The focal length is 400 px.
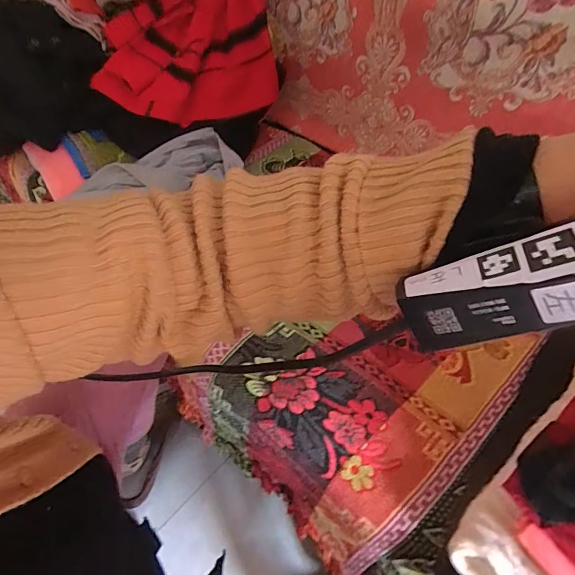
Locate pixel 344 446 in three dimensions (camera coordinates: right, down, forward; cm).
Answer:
(6.9, 19.7, 51.4)

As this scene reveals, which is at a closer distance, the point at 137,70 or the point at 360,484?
the point at 360,484

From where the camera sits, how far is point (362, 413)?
0.534m

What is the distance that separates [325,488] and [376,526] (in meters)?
0.075

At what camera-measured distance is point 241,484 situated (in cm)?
85.2

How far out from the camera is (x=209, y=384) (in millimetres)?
608

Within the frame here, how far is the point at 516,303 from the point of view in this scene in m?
0.140

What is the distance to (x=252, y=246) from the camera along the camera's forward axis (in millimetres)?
194

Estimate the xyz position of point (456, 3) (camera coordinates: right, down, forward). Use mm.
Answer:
(258, -436, 592)

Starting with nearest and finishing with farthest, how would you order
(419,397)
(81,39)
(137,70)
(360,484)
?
(360,484) < (419,397) < (137,70) < (81,39)

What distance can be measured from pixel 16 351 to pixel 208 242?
96 millimetres

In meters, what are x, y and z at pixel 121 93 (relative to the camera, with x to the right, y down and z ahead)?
(-0.320, -0.374, 0.718)

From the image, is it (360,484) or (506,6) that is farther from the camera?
(506,6)

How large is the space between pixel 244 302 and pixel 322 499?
1.462 feet

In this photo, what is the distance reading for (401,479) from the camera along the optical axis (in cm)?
48.7

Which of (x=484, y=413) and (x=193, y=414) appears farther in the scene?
(x=193, y=414)

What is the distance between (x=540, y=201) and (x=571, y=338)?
51.0 cm

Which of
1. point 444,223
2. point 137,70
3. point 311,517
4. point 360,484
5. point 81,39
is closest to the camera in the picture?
point 444,223

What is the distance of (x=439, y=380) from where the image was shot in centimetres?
57.2

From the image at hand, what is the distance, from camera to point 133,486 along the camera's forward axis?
761 millimetres

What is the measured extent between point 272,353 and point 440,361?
0.240 metres

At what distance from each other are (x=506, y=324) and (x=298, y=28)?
34.45 inches

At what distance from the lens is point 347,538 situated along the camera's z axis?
56.3 cm
